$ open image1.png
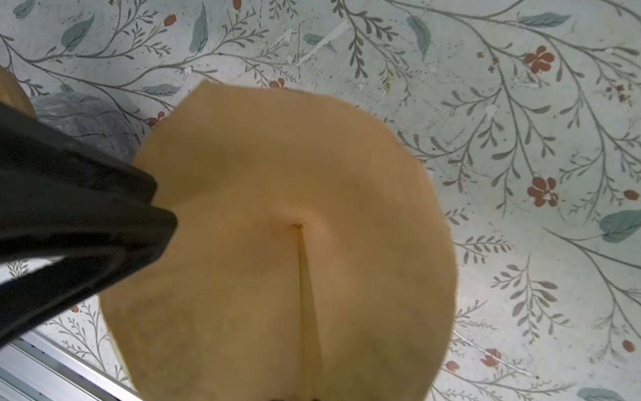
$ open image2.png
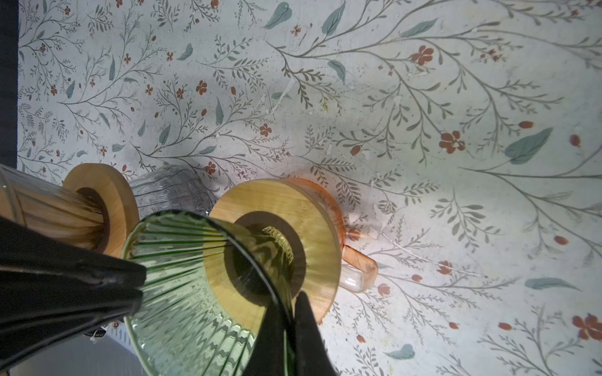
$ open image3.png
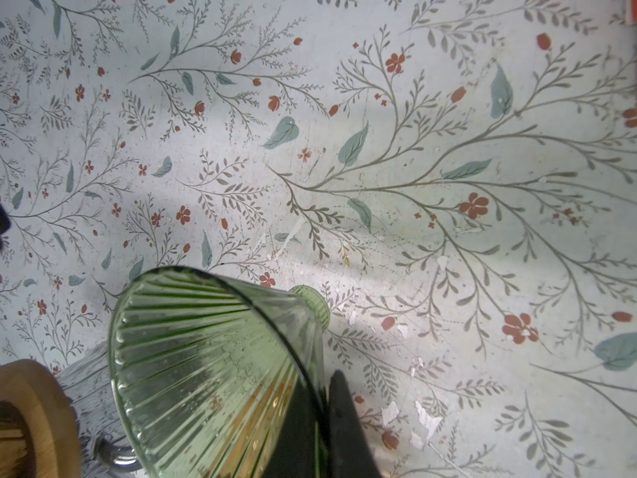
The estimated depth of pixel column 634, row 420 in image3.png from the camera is 14.8 cm.
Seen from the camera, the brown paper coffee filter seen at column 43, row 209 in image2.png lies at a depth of 13.4 cm.
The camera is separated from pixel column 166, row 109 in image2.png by 29.0 cm.
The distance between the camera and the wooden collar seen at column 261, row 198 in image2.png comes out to 13.7 cm.
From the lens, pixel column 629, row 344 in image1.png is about 23.3 cm away.
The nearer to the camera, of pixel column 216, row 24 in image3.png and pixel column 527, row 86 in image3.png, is pixel column 527, row 86 in image3.png.
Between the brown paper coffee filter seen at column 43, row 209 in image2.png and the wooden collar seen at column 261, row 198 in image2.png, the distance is 13.9 cm.
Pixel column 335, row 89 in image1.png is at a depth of 24.3 cm.
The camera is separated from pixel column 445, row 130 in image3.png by 17.4 cm.
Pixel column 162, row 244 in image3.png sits 26.8 cm from the camera.
